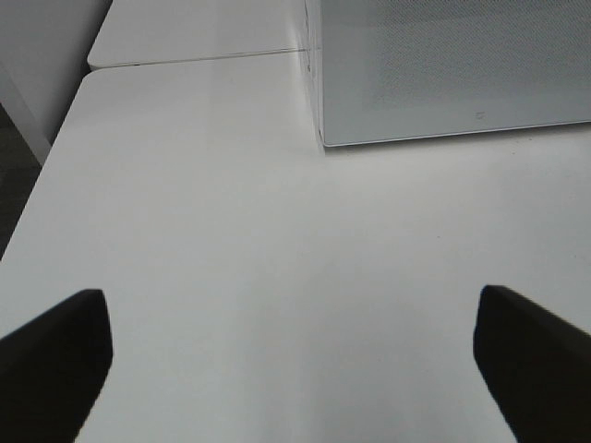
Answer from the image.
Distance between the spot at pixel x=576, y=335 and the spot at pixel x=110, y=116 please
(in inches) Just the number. 24.2
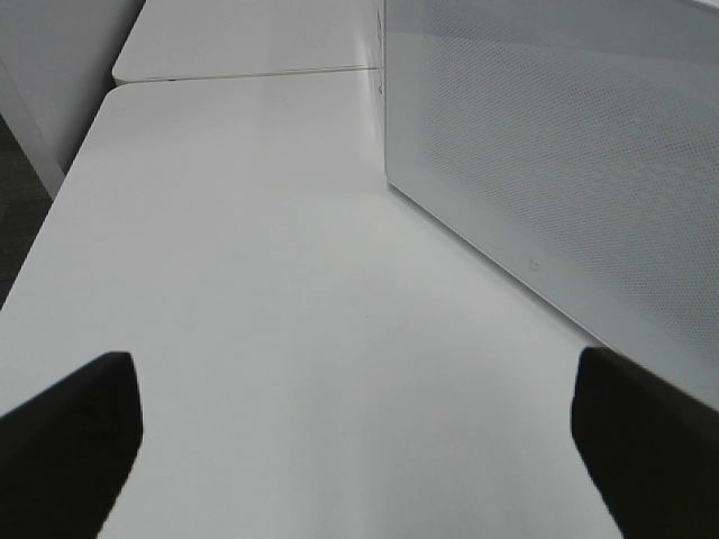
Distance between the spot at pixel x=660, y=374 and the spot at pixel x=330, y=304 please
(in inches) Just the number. 9.1
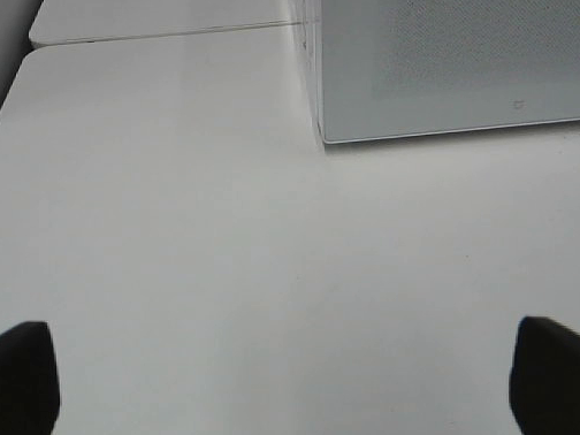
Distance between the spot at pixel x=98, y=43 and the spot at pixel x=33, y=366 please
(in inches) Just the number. 25.4
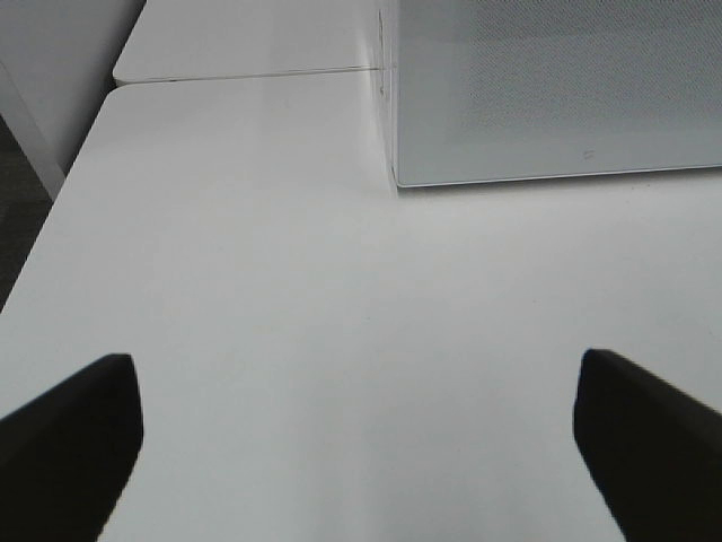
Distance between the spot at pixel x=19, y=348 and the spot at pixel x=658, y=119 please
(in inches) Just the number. 21.1
